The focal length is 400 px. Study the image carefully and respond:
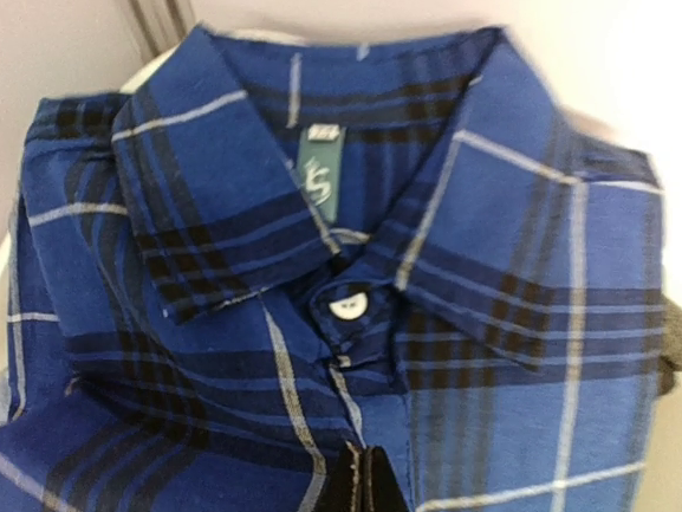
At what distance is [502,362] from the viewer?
0.432ft

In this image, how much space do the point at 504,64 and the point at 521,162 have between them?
3.9 cm

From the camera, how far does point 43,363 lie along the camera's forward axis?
0.445 ft

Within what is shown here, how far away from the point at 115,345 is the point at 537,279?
160 mm

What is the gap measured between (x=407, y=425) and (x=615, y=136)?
177 mm

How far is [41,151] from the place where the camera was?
12.8 cm

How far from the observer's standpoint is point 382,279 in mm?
132

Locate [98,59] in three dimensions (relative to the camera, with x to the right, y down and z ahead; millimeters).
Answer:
(-144, -115, 186)

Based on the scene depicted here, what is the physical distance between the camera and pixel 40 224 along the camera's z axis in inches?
5.00

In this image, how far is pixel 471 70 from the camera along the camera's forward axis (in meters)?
0.14

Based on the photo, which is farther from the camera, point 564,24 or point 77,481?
point 564,24

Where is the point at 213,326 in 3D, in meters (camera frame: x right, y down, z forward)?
(-0.043, 0.024, 0.128)

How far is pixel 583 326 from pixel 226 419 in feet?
0.45

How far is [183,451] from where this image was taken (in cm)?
12.2

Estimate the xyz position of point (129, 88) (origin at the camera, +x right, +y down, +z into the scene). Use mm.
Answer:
(-99, -78, 157)

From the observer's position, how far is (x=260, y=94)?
0.14 meters

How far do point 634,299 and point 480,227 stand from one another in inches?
3.08

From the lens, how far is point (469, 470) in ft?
0.41

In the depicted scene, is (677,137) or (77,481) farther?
(677,137)

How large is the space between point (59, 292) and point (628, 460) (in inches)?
9.70
